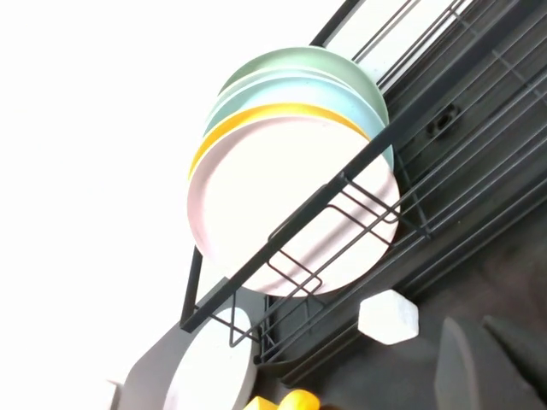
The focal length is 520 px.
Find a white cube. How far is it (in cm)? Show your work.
Pixel: (390, 317)
Edges: (358, 317), (418, 317)
Size in pixels = 418 − 358 = 60 px
Physical size ≈ 4.9 cm
Depth = focal length × physical size / size in pixels = 520 × 4.9 / 60 = 42.5 cm
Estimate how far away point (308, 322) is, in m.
0.51
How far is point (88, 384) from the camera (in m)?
0.96
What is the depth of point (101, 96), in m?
0.66
